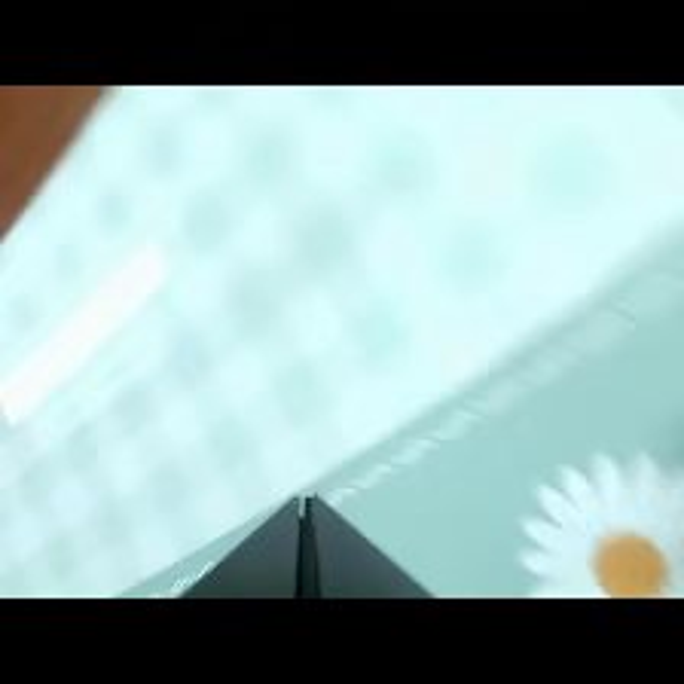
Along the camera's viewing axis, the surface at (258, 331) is 21.4 in out.
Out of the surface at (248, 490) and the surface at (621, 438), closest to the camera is the surface at (621, 438).
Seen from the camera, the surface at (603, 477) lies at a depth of 16.3 in.
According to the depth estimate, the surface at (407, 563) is 18.8 in from the camera.
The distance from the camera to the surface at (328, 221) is 20.1 in.
